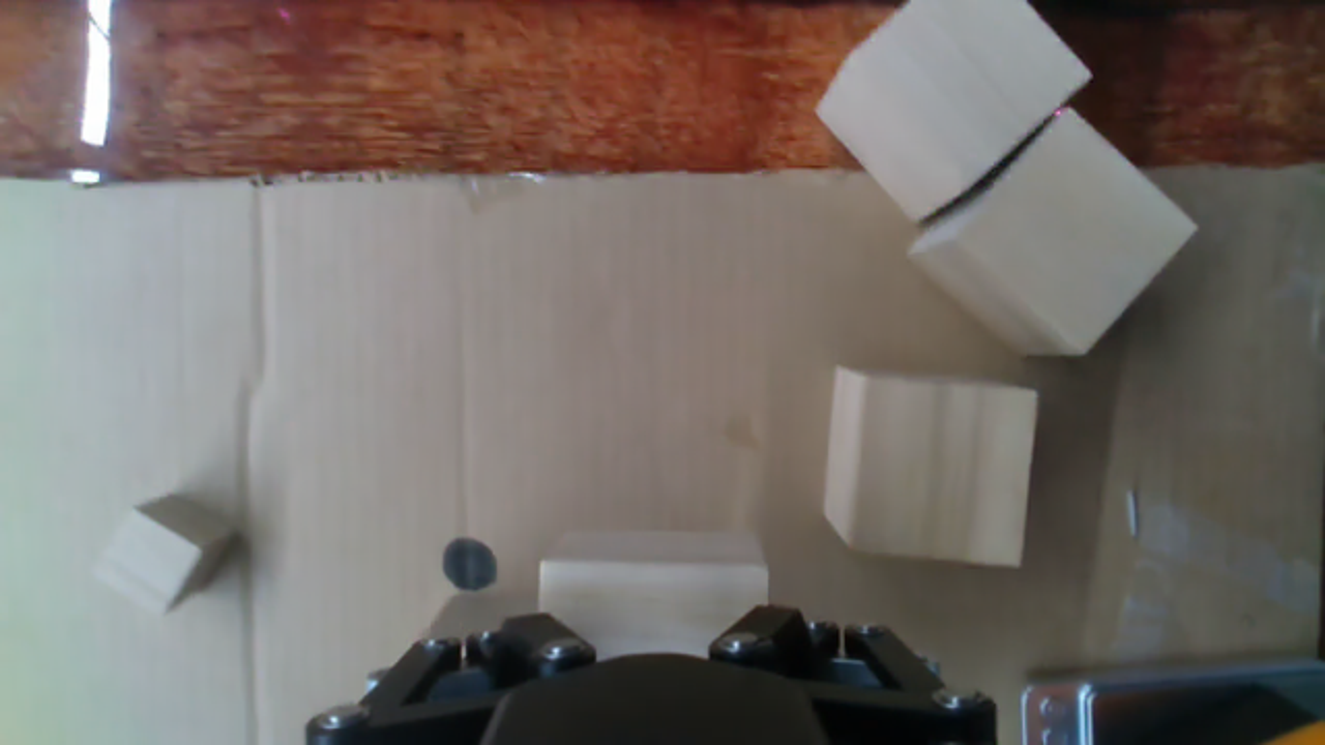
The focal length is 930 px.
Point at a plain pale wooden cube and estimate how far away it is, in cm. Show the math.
Position in the image: (932, 437)
Opposite edges: (829, 458), (1027, 478)
Span in the image = sqrt((1027 - 829)^2 + (478 - 458)^2) = 199 px
True span ≈ 7.1 cm
Depth = focal length * true span / span in the image = 930 * 7.1 / 199 = 33.2 cm
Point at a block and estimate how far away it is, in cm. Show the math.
Position in the image: (1046, 255)
Opposite edges: (980, 319), (1126, 162)
Span in the image = sqrt((1126 - 980)^2 + (319 - 162)^2) = 214 px
True span ≈ 7.6 cm
Depth = focal length * true span / span in the image = 930 * 7.6 / 214 = 33.0 cm
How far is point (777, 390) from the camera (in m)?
0.381
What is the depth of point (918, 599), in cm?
38.6
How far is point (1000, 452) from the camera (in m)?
0.322
